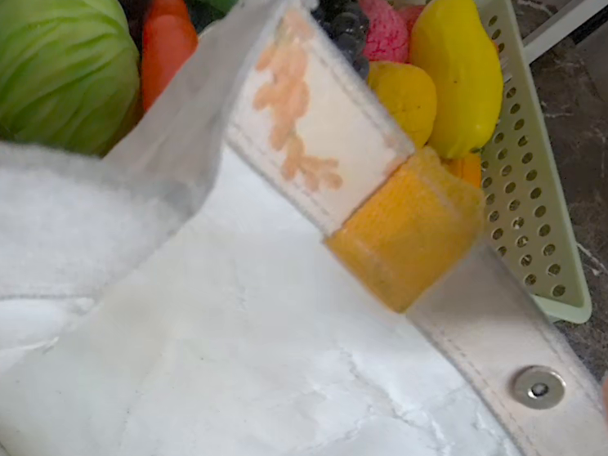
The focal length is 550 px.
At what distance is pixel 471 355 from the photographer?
208 millimetres

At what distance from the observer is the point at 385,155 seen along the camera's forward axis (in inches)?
6.52

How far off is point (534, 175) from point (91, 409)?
0.385 metres

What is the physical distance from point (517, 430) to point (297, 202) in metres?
0.119

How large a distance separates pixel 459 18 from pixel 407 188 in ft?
1.151

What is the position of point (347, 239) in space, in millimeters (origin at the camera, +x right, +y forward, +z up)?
(11, 177, -4)

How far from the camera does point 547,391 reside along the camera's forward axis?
21.1 centimetres

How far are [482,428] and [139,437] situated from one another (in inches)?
5.28

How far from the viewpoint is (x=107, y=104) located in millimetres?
266

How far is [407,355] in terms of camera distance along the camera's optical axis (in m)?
0.209

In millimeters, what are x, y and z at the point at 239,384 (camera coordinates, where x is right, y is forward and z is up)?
(-25, 217, -58)

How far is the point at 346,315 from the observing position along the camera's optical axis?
0.198 meters

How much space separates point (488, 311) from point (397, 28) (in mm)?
333

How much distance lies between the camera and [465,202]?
17.9 cm

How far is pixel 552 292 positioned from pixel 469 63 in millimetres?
165

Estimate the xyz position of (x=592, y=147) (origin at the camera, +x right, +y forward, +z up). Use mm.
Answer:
(291, 749, 70)

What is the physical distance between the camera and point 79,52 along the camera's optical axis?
25.5 cm

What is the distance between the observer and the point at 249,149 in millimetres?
156
